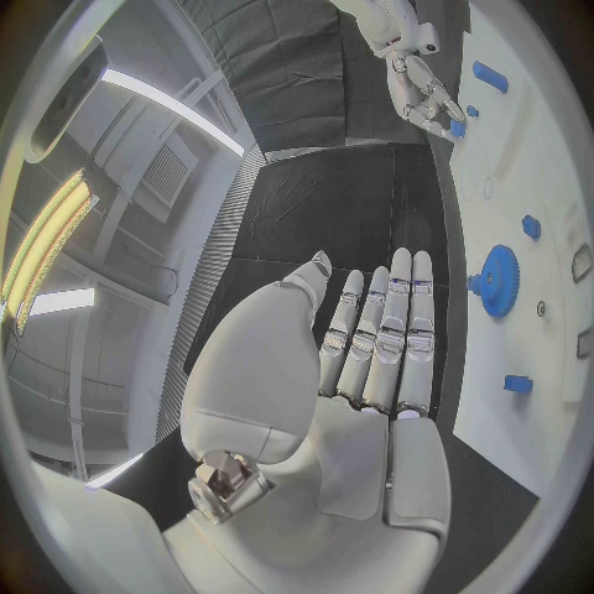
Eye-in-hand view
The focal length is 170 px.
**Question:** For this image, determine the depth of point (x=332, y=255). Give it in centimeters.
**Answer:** Close to 81.1 centimeters.

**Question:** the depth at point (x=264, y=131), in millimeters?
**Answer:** The depth is 1128 millimeters.

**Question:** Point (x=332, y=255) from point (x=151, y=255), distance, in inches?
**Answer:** Straight line: 75.4 inches.

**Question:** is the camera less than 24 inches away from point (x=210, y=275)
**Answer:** No

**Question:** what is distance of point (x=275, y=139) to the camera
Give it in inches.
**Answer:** It's 46.0 inches away.

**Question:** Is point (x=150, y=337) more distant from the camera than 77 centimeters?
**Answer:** Yes

